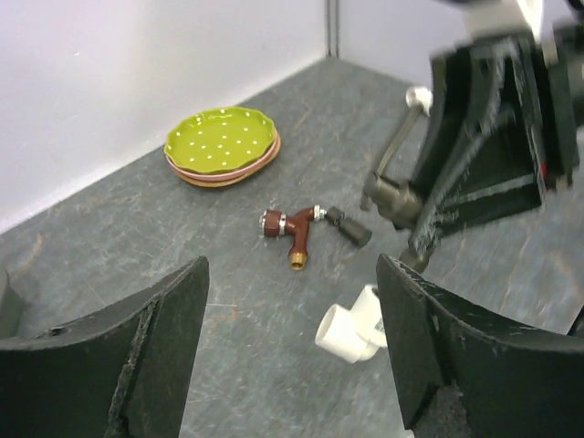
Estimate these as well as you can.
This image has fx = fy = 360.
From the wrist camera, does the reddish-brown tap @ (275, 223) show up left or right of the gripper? left
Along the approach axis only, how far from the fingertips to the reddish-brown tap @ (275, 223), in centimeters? 23.8
